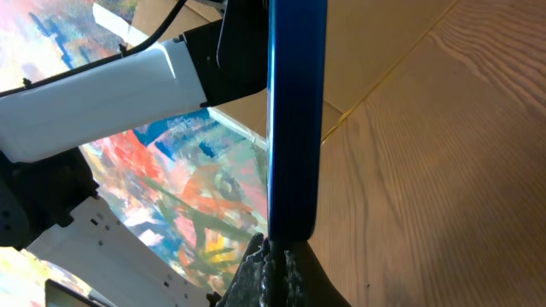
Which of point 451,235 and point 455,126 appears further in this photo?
point 455,126

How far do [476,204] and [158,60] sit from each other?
0.327 metres

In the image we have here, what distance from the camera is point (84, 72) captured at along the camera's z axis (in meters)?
0.212

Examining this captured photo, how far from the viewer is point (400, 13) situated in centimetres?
59.5

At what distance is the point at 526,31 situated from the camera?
350 millimetres

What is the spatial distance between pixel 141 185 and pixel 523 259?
108.9cm

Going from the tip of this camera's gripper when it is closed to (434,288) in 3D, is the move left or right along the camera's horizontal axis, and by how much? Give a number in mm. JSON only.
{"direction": "right", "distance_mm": 163}

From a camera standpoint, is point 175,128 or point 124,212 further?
point 124,212

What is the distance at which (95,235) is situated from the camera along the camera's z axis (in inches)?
10.99

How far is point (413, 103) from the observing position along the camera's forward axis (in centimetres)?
49.2

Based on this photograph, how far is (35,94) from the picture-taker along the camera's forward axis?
21.2 centimetres

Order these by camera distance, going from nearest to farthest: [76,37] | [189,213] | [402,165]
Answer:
[402,165], [76,37], [189,213]

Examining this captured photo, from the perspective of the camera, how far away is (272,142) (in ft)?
0.235

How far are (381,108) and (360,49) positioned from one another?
163 millimetres

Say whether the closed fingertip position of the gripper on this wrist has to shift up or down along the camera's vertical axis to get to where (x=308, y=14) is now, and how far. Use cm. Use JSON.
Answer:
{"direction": "up", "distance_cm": 6.6}

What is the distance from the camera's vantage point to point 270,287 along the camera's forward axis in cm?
6.7

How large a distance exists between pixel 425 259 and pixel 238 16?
30.5 cm

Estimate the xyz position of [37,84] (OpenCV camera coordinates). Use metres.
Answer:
(-0.183, -0.053, 0.216)

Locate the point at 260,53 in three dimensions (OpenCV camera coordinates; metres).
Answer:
(-0.007, -0.069, 0.193)

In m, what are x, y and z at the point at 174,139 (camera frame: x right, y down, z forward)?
(-0.317, -0.042, 0.915)

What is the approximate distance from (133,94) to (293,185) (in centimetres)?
18.2

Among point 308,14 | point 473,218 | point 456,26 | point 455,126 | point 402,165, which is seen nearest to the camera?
point 308,14

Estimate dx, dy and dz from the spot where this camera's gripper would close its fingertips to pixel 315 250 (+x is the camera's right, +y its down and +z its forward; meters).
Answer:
(0.084, 0.148, 0.421)

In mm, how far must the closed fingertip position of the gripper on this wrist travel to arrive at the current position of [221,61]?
144

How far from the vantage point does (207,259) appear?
124.5 centimetres

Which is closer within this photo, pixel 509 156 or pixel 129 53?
pixel 129 53

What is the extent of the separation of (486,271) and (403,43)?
53.4 centimetres
